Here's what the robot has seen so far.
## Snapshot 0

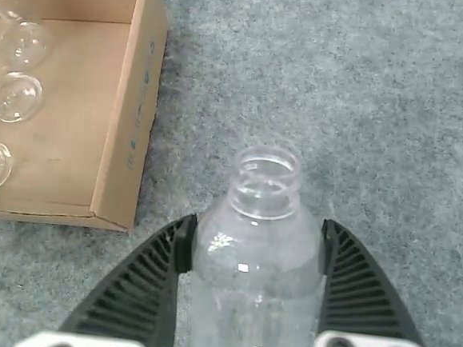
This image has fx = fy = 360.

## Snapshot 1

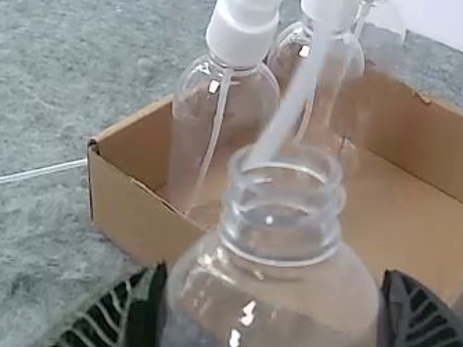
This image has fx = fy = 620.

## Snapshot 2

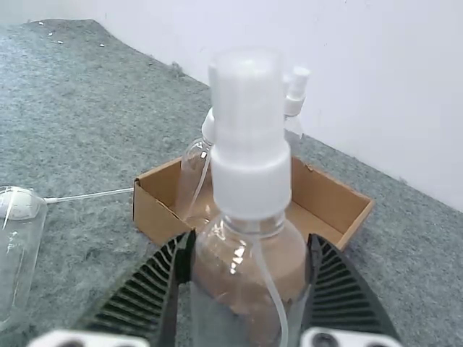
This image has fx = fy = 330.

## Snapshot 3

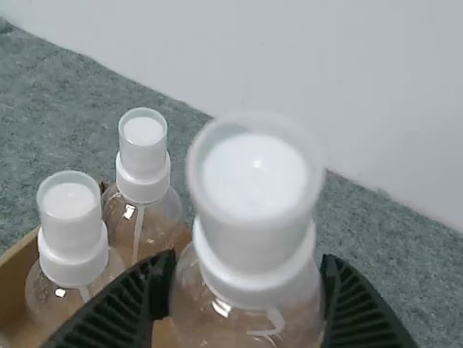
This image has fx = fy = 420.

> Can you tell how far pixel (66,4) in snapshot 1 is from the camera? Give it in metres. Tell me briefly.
Around 0.441 m.
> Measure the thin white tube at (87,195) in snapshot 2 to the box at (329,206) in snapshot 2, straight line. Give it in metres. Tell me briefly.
The distance is about 0.235 m.
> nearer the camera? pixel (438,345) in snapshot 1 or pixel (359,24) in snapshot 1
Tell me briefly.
Pixel (438,345) in snapshot 1, I think.
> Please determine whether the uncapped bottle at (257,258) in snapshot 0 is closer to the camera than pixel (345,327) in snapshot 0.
no
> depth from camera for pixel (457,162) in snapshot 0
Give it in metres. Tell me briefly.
Pixel (457,162) in snapshot 0 sits about 0.233 m away.
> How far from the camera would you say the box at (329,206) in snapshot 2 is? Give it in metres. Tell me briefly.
Close to 0.334 m.
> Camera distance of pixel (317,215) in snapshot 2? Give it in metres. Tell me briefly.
0.349 m from the camera.
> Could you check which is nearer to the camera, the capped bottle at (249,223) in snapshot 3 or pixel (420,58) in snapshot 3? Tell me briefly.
Should be the capped bottle at (249,223) in snapshot 3.
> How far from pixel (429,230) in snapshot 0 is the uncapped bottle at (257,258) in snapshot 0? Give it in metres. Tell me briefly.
It's about 0.153 m.
